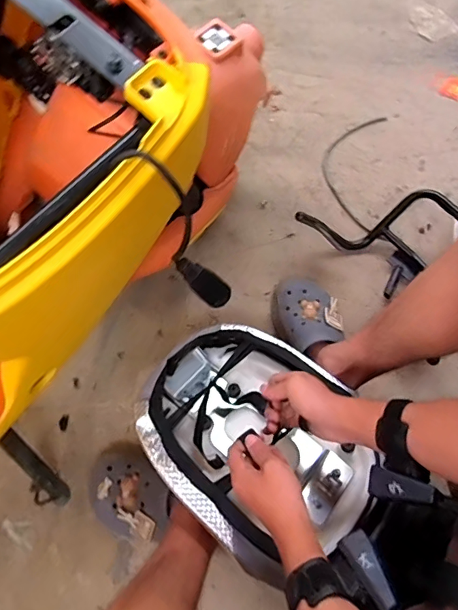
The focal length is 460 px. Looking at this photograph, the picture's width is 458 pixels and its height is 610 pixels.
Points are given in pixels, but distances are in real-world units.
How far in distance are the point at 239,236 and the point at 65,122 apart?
47.7 cm

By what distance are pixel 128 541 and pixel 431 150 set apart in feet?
3.102

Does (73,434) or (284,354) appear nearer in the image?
(284,354)

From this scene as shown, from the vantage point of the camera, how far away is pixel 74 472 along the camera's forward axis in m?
0.784

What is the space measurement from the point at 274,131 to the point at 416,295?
0.617 m

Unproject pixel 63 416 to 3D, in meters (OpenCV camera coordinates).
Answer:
(-0.288, 0.191, 0.818)

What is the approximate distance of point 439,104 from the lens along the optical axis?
1026 mm

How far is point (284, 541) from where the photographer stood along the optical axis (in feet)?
1.573

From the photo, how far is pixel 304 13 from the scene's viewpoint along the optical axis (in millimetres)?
1172

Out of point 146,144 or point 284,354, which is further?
point 284,354

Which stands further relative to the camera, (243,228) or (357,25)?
(357,25)

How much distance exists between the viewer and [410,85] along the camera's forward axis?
1045 mm

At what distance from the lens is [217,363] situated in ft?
2.413

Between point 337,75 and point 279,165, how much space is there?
11.93 inches

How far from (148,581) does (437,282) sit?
0.465m

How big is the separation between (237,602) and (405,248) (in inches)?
25.18

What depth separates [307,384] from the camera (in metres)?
0.560

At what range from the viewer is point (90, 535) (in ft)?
2.453

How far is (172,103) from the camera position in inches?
13.74

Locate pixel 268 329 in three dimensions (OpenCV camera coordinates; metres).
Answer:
(0.073, 0.042, 0.852)

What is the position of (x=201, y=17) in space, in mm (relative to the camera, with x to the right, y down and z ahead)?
(-77, -815, 1225)

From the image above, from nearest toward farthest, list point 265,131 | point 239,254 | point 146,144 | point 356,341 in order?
point 146,144 → point 356,341 → point 239,254 → point 265,131

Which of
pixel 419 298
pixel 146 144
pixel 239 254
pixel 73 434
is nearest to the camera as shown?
pixel 146 144
